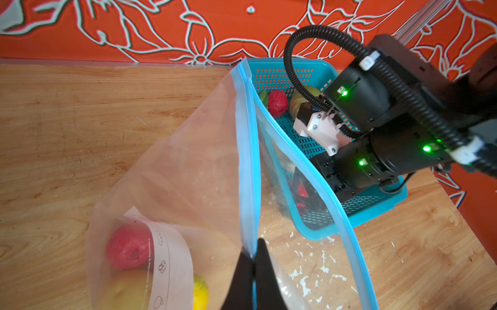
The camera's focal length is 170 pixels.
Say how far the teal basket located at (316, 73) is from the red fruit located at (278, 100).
~14.2 cm
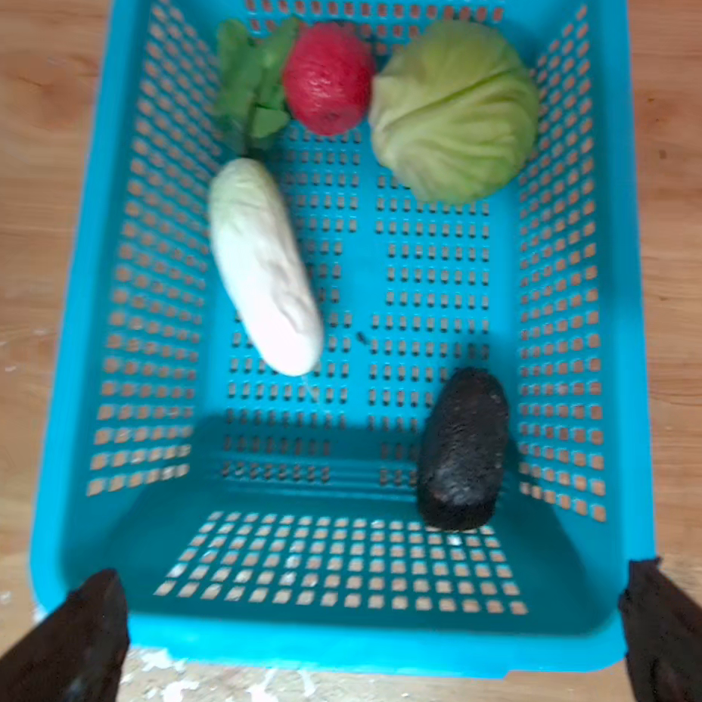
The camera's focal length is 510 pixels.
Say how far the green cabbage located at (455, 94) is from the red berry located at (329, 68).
~8.4 cm
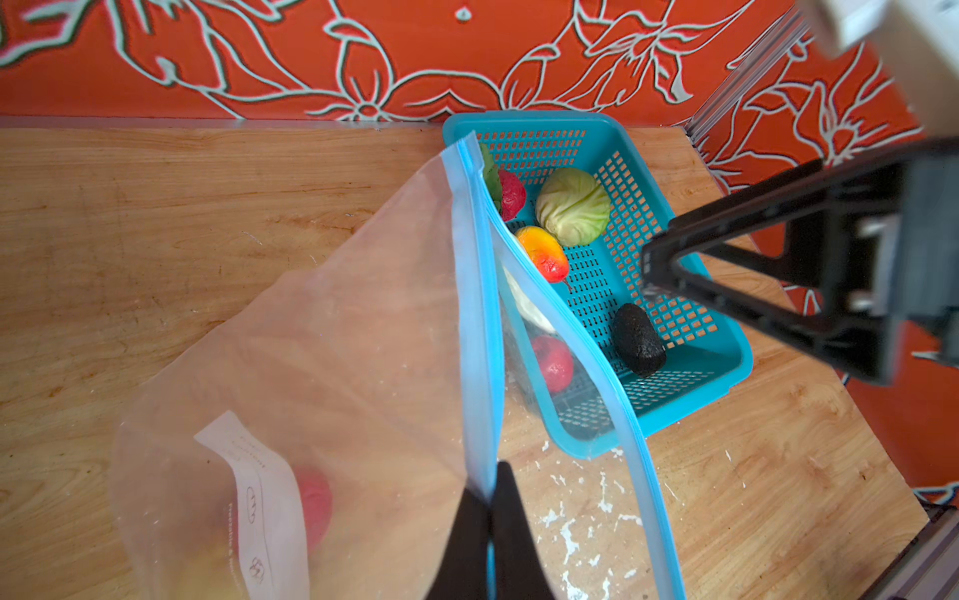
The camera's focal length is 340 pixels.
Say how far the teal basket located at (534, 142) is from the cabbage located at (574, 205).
~9.9 cm
